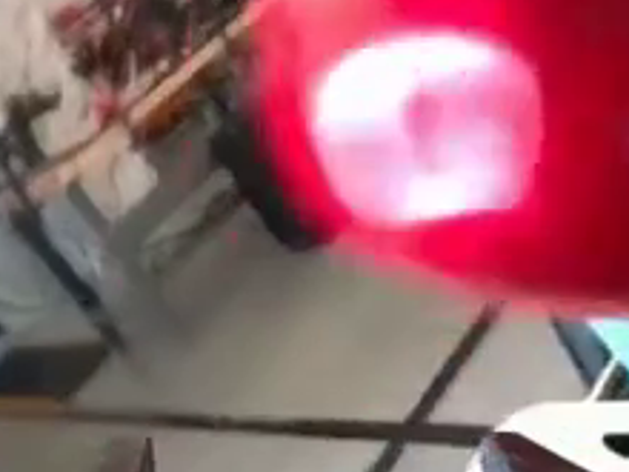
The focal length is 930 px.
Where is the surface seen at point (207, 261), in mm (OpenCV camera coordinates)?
(-471, 116, 4008)

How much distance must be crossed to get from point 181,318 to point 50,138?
2.884 feet

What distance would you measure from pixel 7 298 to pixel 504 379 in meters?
2.784

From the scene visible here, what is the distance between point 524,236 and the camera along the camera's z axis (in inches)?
3.61

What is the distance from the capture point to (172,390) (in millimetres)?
3211

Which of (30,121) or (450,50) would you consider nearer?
(450,50)

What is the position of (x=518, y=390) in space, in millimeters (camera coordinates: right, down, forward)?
(447, 344, 2062)

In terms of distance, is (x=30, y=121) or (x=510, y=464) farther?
(x=30, y=121)

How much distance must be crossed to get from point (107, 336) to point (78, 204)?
0.836m

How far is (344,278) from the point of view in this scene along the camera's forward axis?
3167mm

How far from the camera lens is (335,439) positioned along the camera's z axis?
2337mm

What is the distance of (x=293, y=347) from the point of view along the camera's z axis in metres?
2.942

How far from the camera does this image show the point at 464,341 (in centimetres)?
237.8

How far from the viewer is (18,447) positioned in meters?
3.579

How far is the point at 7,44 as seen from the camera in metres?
4.237

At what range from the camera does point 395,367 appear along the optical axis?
2460 millimetres

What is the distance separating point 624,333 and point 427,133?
1.243ft

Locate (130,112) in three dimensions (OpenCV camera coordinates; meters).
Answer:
(-0.706, -0.462, 3.530)

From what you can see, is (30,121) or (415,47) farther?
(30,121)

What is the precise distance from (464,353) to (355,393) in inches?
12.68
